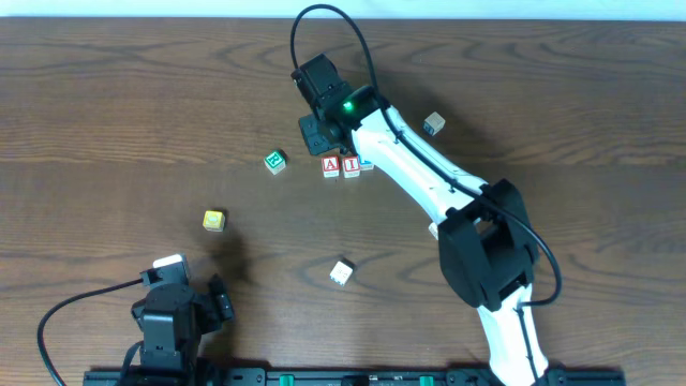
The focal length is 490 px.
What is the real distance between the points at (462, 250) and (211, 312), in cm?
40.8
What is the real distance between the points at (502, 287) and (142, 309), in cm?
51.1
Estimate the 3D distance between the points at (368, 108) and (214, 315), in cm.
37.9
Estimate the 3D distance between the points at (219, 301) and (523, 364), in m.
0.439
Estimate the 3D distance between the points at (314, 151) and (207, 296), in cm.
27.8
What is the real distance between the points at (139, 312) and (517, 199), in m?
0.554
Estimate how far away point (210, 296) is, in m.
0.712
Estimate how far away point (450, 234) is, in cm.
48.8
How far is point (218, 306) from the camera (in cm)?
74.3
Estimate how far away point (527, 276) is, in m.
0.549
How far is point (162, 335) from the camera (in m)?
0.580
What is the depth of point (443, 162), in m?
0.548
